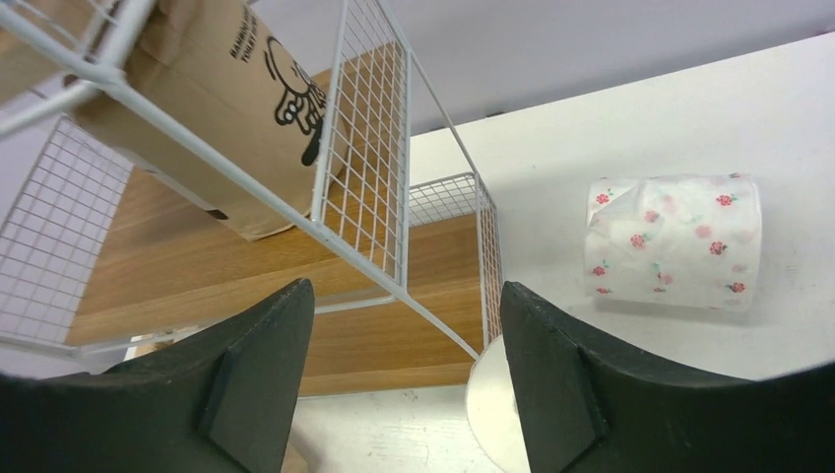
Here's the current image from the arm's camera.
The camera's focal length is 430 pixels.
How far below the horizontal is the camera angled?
54 deg.
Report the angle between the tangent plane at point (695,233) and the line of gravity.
68 deg.
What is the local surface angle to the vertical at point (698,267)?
43 deg.
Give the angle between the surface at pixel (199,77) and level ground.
86 deg.
